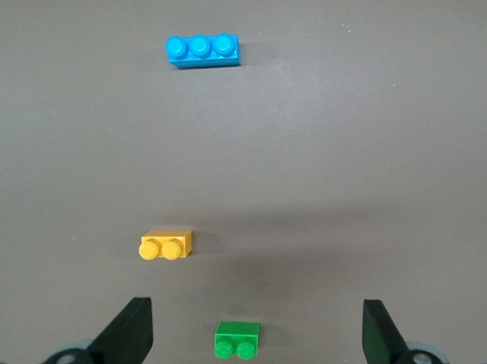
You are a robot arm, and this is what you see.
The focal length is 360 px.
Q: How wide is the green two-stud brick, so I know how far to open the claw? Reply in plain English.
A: The breadth of the green two-stud brick is about 63 millimetres.
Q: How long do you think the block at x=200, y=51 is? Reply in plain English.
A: The estimate for the length of the block at x=200, y=51 is 94 millimetres.
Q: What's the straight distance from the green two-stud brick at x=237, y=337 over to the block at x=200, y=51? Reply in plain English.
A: Going straight from the green two-stud brick at x=237, y=337 to the block at x=200, y=51 covers 405 millimetres.
